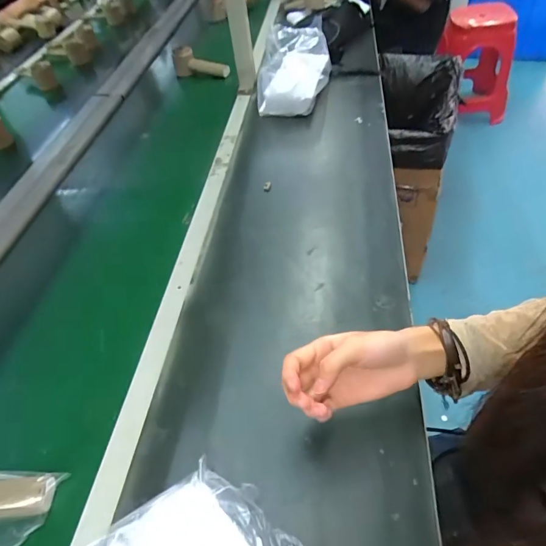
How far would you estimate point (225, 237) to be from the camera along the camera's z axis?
0.642 meters

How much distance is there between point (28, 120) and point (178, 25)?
673mm

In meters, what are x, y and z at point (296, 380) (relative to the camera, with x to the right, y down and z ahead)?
(0.020, 0.090, 0.334)

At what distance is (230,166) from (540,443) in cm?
65.1

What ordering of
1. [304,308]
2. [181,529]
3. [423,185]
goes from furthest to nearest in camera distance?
1. [423,185]
2. [304,308]
3. [181,529]

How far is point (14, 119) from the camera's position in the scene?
110.2 cm

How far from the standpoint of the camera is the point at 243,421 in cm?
45.7

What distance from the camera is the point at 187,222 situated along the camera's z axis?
68.0 cm

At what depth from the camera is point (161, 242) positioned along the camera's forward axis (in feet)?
2.604

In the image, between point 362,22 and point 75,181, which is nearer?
point 75,181

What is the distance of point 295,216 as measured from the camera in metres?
0.677

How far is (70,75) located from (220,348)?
1.083m

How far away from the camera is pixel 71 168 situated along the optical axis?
32.63 inches

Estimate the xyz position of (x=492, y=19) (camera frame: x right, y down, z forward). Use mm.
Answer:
(1029, -1189, 1861)

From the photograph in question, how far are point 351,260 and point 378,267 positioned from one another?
3.9 cm

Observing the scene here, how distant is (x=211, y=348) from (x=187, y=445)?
0.113 meters

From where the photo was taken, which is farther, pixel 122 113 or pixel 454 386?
pixel 122 113

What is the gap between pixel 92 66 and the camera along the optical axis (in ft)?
3.839

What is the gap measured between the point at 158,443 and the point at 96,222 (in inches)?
17.99

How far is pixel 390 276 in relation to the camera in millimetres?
559

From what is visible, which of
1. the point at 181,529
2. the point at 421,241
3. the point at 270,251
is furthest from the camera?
the point at 421,241

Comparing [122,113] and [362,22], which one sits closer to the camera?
[122,113]

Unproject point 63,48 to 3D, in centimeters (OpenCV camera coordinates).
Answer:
(-55.6, -59.7, 105.6)
